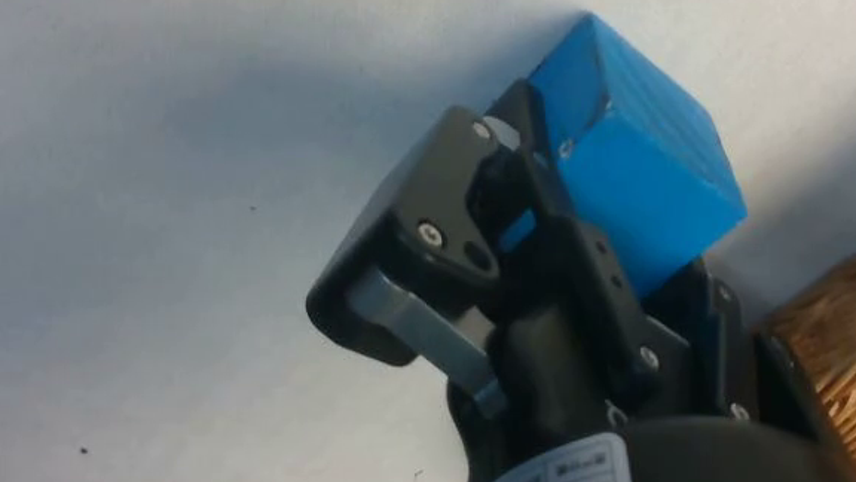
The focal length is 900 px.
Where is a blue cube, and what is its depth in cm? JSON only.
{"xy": [644, 165], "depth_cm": 21.5}
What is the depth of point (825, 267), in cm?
30.5
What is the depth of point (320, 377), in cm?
33.5
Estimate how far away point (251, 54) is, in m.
0.245
